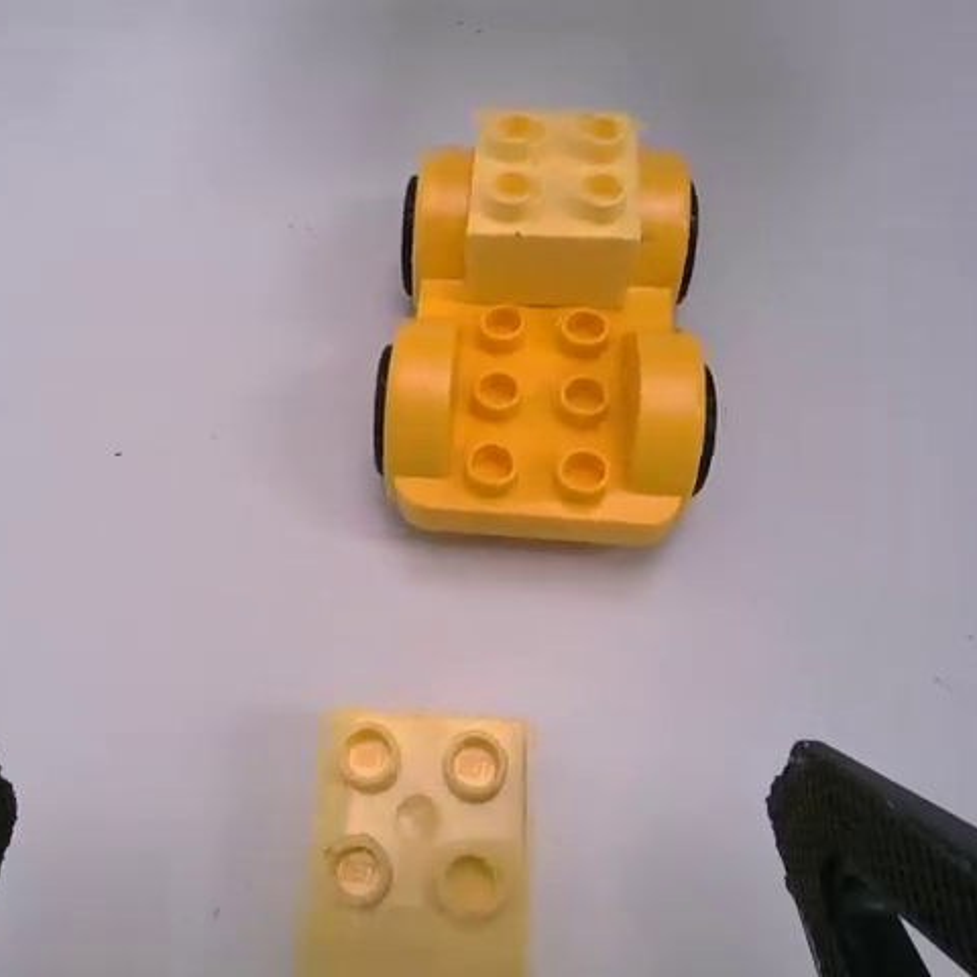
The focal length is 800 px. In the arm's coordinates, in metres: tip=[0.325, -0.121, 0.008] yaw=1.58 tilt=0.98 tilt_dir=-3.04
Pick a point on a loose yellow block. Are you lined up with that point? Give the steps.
Loose yellow block: pixel (418, 906)
Spot straight below the gripper: (414, 815)
Gap right in the image: about 0.000 m
Gap up in the image: about -0.012 m
Image right, in the arm's axes = (cos(yaw), sin(yaw)) = (cos(1.58), sin(1.58)) = (-0.009, 1.000)
Image up, in the arm's axes = (-sin(yaw), cos(yaw)) = (-1.000, -0.009)
Move = gap right * image right + gap up * image up = 0.000 * (-0.009, 1.000) + (-0.012) * (-1.000, -0.009) = (0.012, 0.000) m
New position = tip + move = (0.325, -0.121) + (0.012, 0.000) = (0.337, -0.121) m
Length of the move = sqrt(0.012^2 + 0.000^2) = 0.012 m
Lined up (within 0.02 m)? 0.012 < 0.02, so yes
